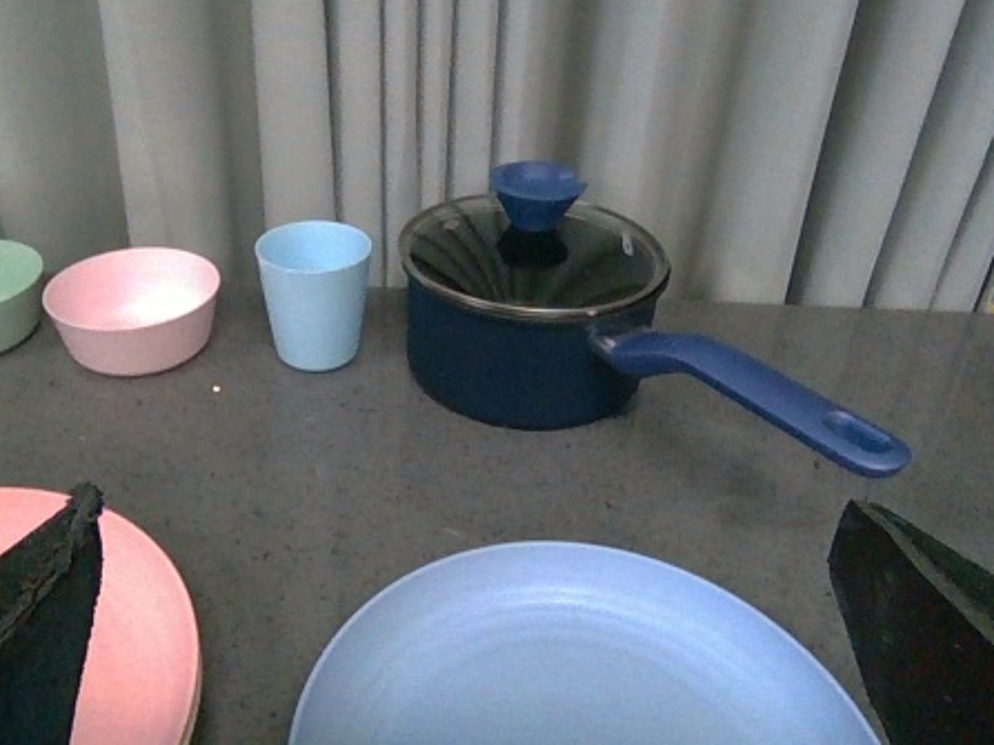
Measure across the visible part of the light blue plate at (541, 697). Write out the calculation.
True size ≈ 22.1 cm
Edge pixels: (303, 697), (848, 697)
Size in the image = 848 - 303 = 545 px
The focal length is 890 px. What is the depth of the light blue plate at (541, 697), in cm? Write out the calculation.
Depth = focal length * true size / size in the image = 890 * 22.1 / 545 = 36.1 cm
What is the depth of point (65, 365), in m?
0.630
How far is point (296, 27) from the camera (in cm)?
60.7
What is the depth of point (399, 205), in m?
0.692
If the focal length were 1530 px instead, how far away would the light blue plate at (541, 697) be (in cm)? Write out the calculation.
Depth = focal length * true size / size in the image = 1530 * 22.1 / 545 = 62.0 cm
